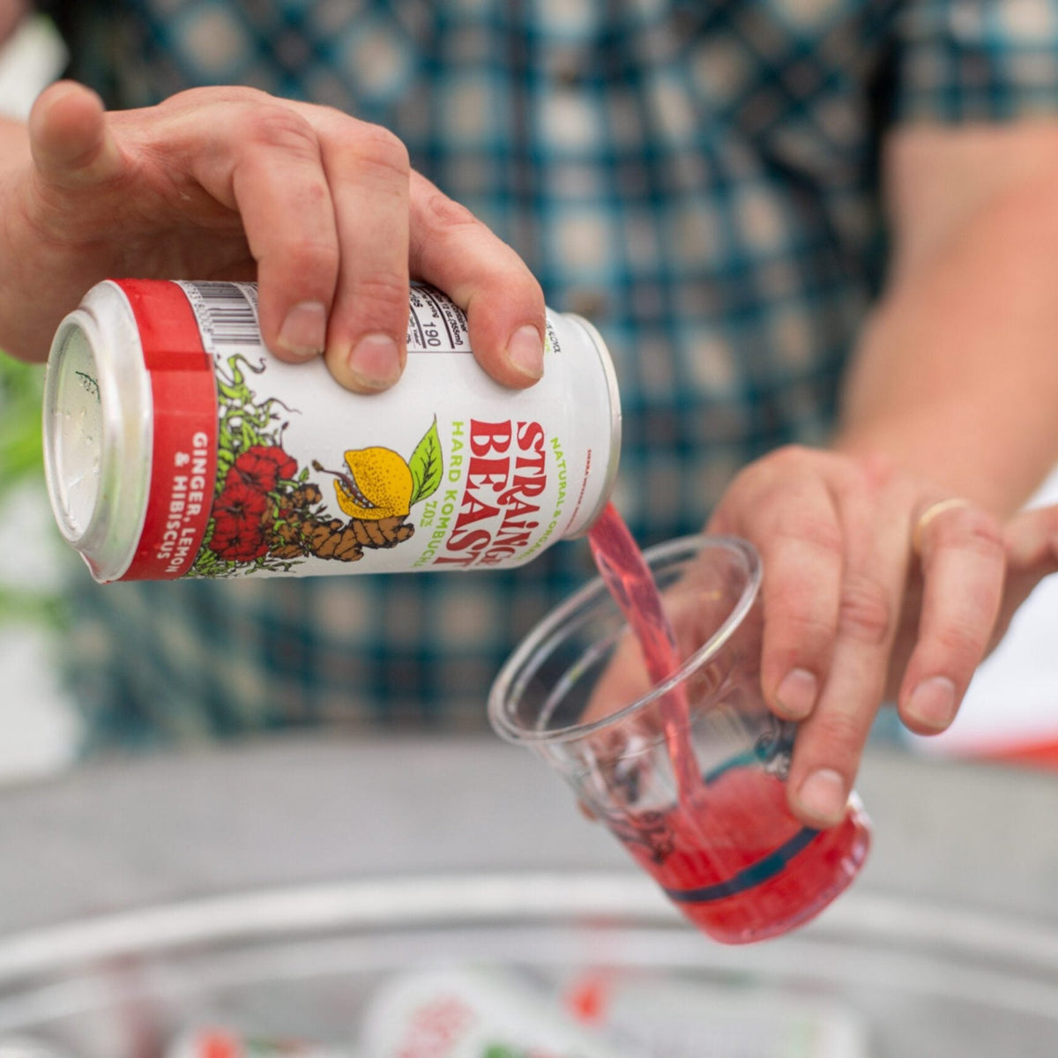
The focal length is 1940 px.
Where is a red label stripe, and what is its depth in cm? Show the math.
Location: (175, 429)
Endpoints: (170, 284), (176, 576)
Apparent size = √((176 − 170)² + (576 − 284)²) = 292 px
Physical size ≈ 5.6 cm
Distance = focal length × physical size / apparent size = 1940 × 5.6 / 292 = 37.2 cm
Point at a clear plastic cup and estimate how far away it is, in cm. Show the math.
Location: (682, 746)
Endpoints: (584, 587), (793, 924)
Apparent size = √((793 − 584)² + (924 − 587)²) = 397 px
Physical size ≈ 9.4 cm
Distance = focal length × physical size / apparent size = 1940 × 9.4 / 397 = 45.9 cm
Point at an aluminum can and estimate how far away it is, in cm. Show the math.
Location: (311, 444)
Endpoints: (44, 428), (615, 461)
Apparent size = √((615 − 44)² + (461 − 428)²) = 572 px
Physical size ≈ 11.3 cm
Distance = focal length × physical size / apparent size = 1940 × 11.3 / 572 = 38.3 cm
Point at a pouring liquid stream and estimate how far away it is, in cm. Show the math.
Location: (647, 635)
Endpoints: (607, 503), (694, 798)
Apparent size = √((694 − 607)² + (798 − 503)²) = 308 px
Physical size ≈ 7.3 cm
Distance = focal length × physical size / apparent size = 1940 × 7.3 / 308 = 46.0 cm
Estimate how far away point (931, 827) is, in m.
0.580
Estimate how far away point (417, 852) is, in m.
0.576
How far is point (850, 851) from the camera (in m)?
0.480
